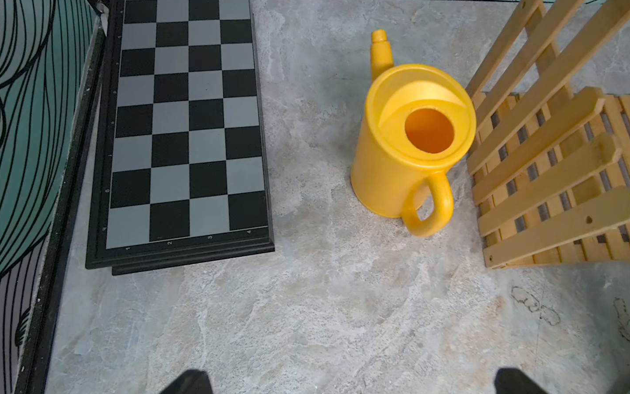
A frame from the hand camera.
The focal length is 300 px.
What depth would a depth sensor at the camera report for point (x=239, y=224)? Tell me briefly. Maybe 0.294 m.
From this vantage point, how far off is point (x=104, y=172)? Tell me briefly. 0.316 m.
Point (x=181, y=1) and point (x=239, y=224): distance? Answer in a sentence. I get 0.278 m.
